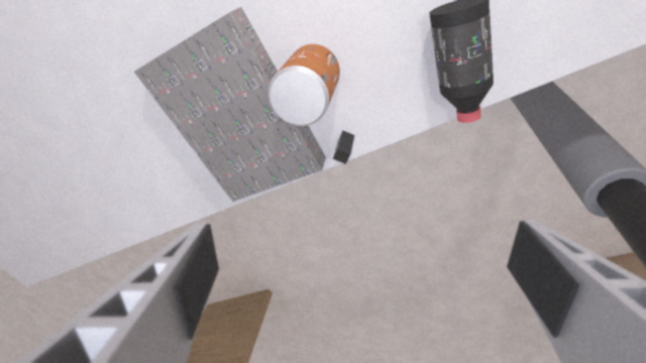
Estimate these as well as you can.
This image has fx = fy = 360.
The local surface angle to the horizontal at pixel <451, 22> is 22°.
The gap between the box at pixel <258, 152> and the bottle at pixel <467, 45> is 19.7cm.
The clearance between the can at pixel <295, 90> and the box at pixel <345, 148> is 6.3cm.
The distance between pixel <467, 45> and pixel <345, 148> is 20.1cm.
